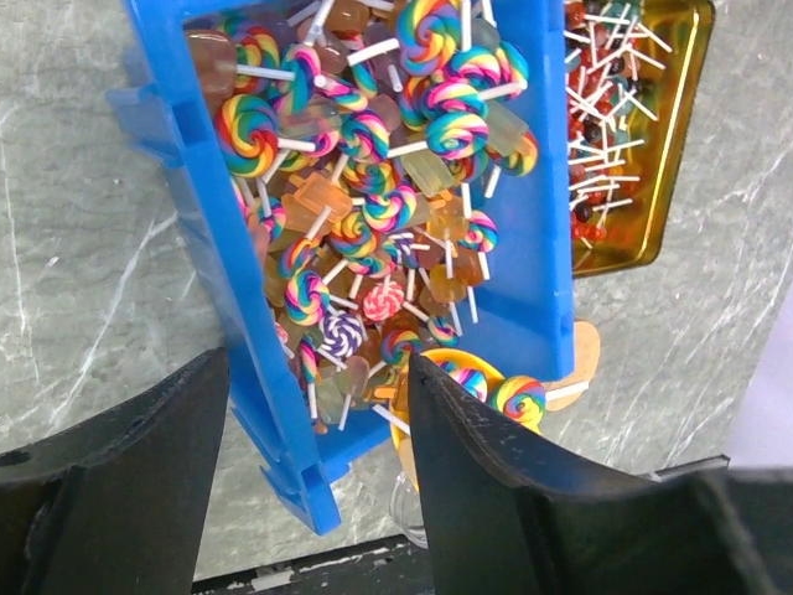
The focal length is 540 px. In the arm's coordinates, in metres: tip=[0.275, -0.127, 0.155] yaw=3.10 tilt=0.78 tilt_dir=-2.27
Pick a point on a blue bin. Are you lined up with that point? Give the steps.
Blue bin: pixel (517, 337)
Spot straight below the gripper: (267, 326)
Offset right in the picture ≈ 0.152 m
Offset up in the picture ≈ -0.040 m
Picture right, in the arm's axes = (cos(yaw), sin(yaw)) = (cos(3.10), sin(3.10)) = (-0.999, 0.042)
Picture up, in the arm's axes = (-sin(yaw), cos(yaw)) = (-0.042, -0.999)
Move = offset right × picture right + offset up × picture up = 0.152 × (-0.999, 0.042) + (-0.040) × (-0.042, -0.999) = (-0.150, 0.046) m
Goal = tip + move = (0.275, -0.127) + (-0.150, 0.046) = (0.125, -0.081) m
Length of the move = √((-0.150)² + 0.046²) = 0.157 m
Lined up (within 0.02 m)? 0.157 ≥ 0.02, so no
